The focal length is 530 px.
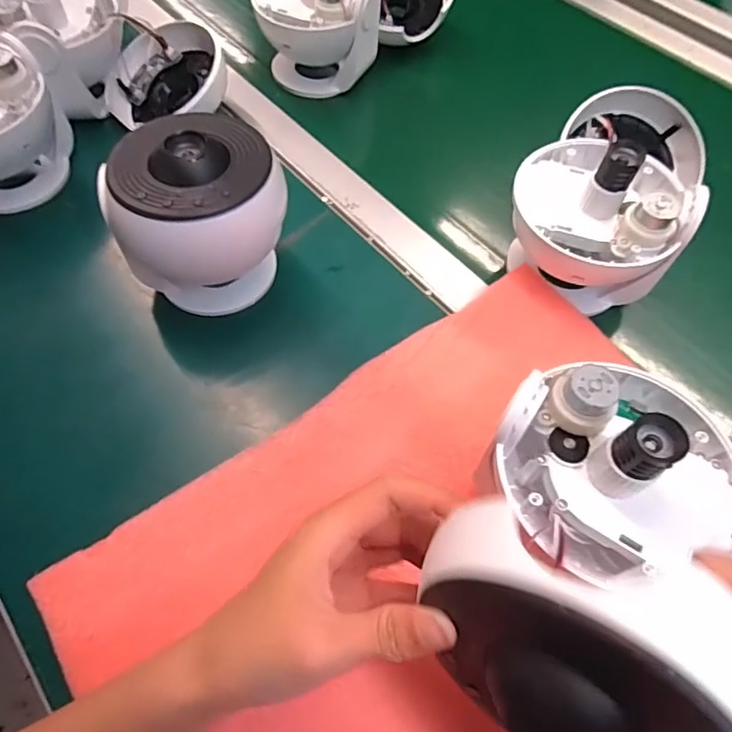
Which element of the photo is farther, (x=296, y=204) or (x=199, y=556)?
(x=296, y=204)

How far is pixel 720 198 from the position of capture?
2.305ft

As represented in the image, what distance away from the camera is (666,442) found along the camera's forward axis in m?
0.240

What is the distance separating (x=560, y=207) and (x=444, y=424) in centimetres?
17.7

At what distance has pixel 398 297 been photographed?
43.2 centimetres

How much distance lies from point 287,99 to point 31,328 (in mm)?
389

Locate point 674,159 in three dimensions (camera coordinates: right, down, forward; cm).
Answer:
(26.5, -17.8, 47.1)

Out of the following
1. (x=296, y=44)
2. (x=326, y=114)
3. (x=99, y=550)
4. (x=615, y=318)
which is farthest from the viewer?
(x=326, y=114)

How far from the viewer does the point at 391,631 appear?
0.636 feet

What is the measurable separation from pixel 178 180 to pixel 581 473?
0.965ft

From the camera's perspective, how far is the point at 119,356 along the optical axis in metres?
0.398

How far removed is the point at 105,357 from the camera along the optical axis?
0.396 meters

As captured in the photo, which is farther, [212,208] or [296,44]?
[296,44]

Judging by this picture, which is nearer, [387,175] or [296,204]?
[296,204]

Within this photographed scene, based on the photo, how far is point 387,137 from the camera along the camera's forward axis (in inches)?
25.71

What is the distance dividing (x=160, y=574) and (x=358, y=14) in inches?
19.31

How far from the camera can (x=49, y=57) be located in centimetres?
43.8

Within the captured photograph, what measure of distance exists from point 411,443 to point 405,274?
15.3 centimetres

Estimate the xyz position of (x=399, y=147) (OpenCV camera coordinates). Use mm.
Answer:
(41, -269, 663)

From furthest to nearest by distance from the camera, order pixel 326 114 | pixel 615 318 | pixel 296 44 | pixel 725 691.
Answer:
pixel 326 114 > pixel 296 44 > pixel 615 318 > pixel 725 691

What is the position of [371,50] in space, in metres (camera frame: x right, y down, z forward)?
(0.005, -0.317, 0.540)

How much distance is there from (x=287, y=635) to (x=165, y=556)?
147 millimetres

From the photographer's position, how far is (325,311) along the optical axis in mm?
432
